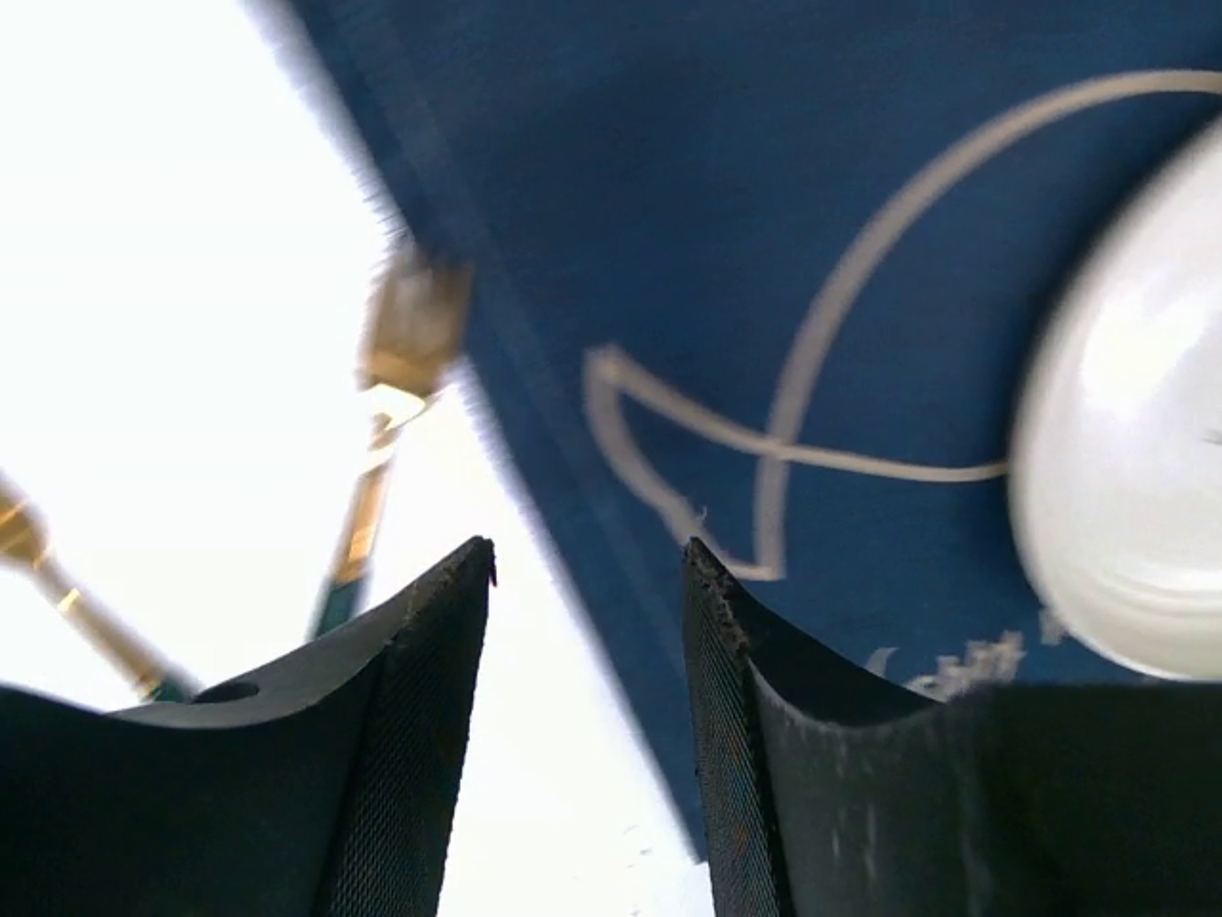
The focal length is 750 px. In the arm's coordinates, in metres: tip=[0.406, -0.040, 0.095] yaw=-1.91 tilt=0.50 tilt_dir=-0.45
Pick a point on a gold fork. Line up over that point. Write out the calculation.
Gold fork: at (405, 335)
Going straight down, the gripper lands at: (575, 422)
Offset right in the picture ≈ -0.047 m
Offset up in the picture ≈ 0.026 m
Picture right, in the arm's axes = (cos(yaw), sin(yaw)) = (cos(-1.91), sin(-1.91)) = (-0.333, -0.943)
Picture up, in the arm's axes = (-sin(yaw), cos(yaw)) = (0.943, -0.333)
Move = offset right · picture right + offset up · picture up = -0.047 · (-0.333, -0.943) + 0.026 · (0.943, -0.333) = (0.040, 0.036) m
New position = tip + move = (0.406, -0.040) + (0.040, 0.036) = (0.446, -0.004) m
Distance to move = √(0.040² + 0.036²) = 0.054 m
Lined up to begin with (within 0.02 m)? 0.054 ≥ 0.02, so no
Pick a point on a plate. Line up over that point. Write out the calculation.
Plate: at (1129, 478)
Going straight down, the gripper lands at: (575, 422)
Offset right in the picture ≈ 0.176 m
Offset up in the picture ≈ -0.021 m
Picture right, in the arm's axes = (cos(yaw), sin(yaw)) = (cos(-1.91), sin(-1.91)) = (-0.333, -0.943)
Picture up, in the arm's axes = (-sin(yaw), cos(yaw)) = (0.943, -0.333)
Move = offset right · picture right + offset up · picture up = 0.176 · (-0.333, -0.943) + (-0.021) · (0.943, -0.333) = (-0.078, -0.159) m
New position = tip + move = (0.406, -0.040) + (-0.078, -0.159) = (0.328, -0.199) m
Distance to move = √((-0.078)² + (-0.159)²) = 0.177 m
Lined up to begin with (within 0.02 m)? 0.177 ≥ 0.02, so no
